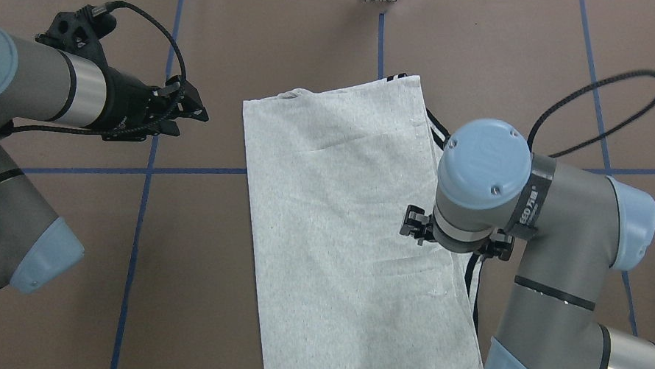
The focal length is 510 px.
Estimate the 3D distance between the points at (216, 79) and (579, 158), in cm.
68.1
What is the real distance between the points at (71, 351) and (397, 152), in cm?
60.5
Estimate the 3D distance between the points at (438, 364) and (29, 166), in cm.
77.6
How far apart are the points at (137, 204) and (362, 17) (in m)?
0.552
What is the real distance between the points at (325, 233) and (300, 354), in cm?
20.1
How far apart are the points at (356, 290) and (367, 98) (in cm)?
35.2
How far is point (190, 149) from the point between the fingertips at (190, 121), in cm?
17.7
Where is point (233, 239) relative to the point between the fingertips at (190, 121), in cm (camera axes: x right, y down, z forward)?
2.7, 17.0, 11.1
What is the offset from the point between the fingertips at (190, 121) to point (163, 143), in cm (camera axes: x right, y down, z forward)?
-11.6, 0.3, 16.9
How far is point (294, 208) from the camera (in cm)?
86.6
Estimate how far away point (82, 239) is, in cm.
85.3
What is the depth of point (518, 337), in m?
0.454
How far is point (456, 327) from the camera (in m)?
0.791
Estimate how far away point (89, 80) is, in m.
0.531
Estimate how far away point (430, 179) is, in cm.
88.8
